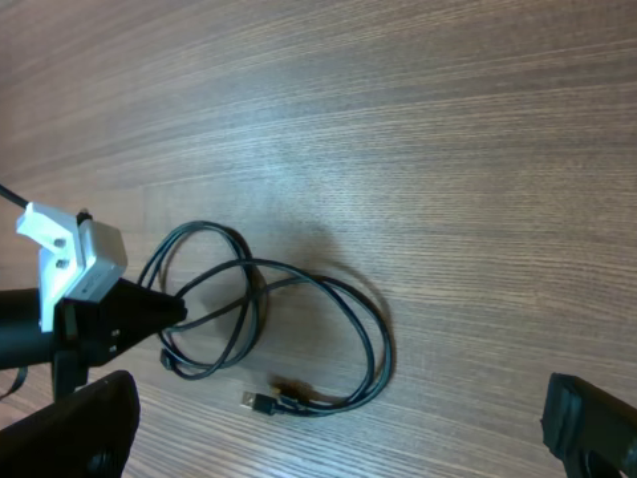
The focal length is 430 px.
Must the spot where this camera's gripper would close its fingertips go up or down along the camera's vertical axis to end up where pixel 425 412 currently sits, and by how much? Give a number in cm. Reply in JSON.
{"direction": "down", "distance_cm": 9.6}

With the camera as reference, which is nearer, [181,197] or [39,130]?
[181,197]

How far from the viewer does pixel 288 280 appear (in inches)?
15.12

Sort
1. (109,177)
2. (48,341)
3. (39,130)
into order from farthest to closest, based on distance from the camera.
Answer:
(39,130)
(109,177)
(48,341)

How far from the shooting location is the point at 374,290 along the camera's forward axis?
342 mm

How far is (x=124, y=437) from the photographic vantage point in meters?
0.092

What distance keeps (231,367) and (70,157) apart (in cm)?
35.9

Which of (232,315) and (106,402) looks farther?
(232,315)

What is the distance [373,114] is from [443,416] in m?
0.238

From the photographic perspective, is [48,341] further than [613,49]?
Yes

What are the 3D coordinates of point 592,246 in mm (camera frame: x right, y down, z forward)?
(174, 5, 260)

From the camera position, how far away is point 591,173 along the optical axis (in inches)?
10.26

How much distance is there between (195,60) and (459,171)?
0.992ft

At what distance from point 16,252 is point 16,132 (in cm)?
17.5

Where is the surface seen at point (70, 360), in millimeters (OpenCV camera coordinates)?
(-165, 81, 297)

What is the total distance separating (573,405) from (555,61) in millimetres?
262

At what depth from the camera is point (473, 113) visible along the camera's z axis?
0.986 ft

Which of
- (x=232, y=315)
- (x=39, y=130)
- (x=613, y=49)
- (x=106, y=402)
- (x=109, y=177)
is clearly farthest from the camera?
(x=39, y=130)

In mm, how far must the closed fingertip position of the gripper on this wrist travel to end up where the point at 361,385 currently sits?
264

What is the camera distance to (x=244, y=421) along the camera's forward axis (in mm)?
415

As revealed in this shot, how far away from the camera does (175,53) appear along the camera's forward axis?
46.7cm

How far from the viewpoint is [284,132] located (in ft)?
1.279

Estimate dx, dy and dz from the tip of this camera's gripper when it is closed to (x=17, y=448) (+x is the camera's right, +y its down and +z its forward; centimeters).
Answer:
(-5.0, -0.4, -3.0)

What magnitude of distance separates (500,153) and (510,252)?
6.9 centimetres

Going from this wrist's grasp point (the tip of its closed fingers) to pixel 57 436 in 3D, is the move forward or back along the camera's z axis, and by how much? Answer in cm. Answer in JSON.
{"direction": "back", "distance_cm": 2.3}

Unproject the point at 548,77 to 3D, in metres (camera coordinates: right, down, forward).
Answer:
(0.153, -0.107, 0.274)

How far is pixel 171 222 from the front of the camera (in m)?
0.470
